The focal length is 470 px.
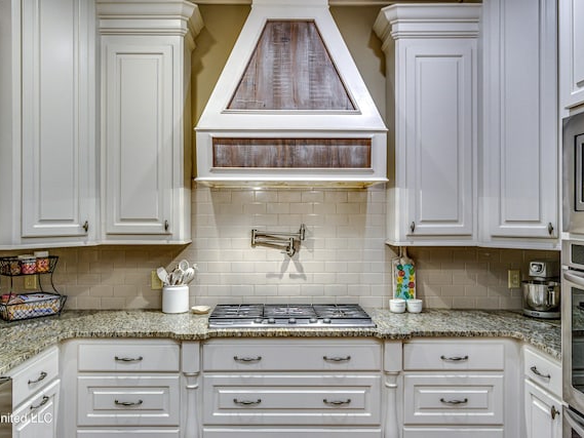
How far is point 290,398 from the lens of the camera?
90.6 inches

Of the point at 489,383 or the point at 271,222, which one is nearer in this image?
the point at 489,383

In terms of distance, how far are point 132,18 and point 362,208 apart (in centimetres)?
169

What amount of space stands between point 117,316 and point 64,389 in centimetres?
47

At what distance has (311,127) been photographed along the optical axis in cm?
240

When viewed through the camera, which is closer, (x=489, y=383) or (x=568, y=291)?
(x=568, y=291)

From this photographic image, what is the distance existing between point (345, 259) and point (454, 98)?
1.11 meters

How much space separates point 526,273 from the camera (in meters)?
2.81

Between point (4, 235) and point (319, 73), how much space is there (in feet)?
5.63

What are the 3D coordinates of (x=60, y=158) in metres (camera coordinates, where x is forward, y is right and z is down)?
(2.30, -1.15, -0.30)

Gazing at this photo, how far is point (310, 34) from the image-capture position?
2.50 m

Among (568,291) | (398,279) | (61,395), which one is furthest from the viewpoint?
(398,279)

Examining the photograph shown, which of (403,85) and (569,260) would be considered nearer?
(569,260)

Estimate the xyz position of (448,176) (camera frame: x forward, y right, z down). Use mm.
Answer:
(2548, 852, -230)

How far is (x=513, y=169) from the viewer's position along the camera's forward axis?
7.79 ft

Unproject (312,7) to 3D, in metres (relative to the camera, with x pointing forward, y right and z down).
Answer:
(2.50, 0.11, -1.13)

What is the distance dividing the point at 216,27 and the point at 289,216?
1246mm

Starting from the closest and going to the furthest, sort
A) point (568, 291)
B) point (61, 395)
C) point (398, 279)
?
1. point (568, 291)
2. point (61, 395)
3. point (398, 279)

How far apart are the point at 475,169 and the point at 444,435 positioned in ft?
4.54

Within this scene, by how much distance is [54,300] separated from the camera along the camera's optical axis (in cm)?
260

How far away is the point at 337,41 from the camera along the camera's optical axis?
2.48 m

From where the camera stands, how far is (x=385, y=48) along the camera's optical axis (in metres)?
2.79

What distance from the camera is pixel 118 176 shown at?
2.52m
